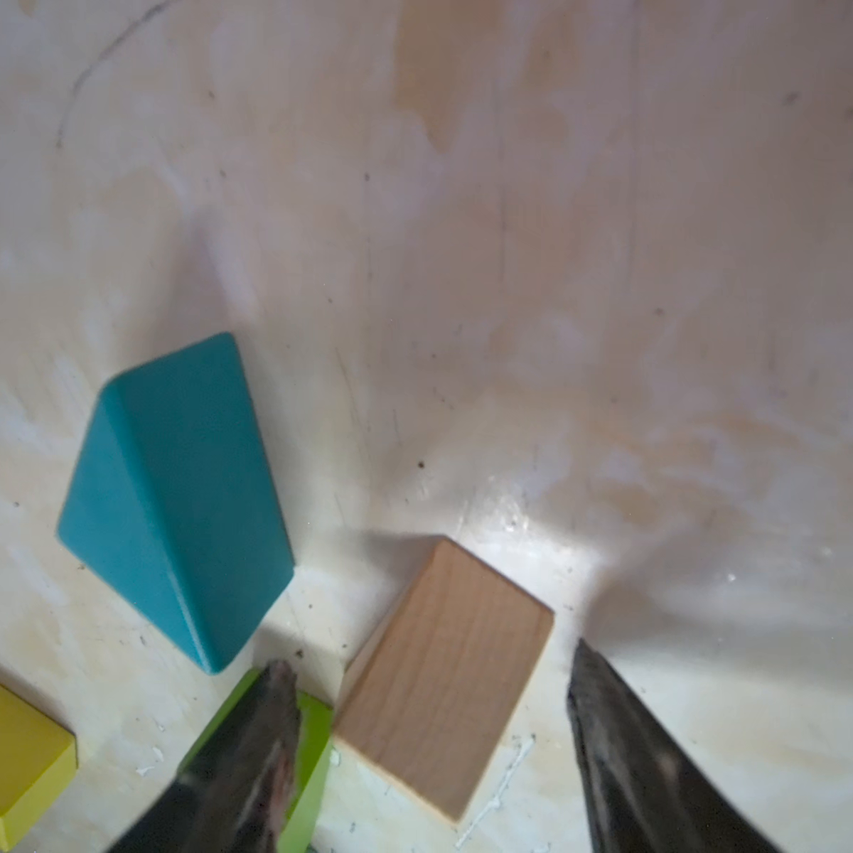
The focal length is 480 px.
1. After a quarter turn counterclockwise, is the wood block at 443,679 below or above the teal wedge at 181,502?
above
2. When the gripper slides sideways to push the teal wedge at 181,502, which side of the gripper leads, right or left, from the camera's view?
left
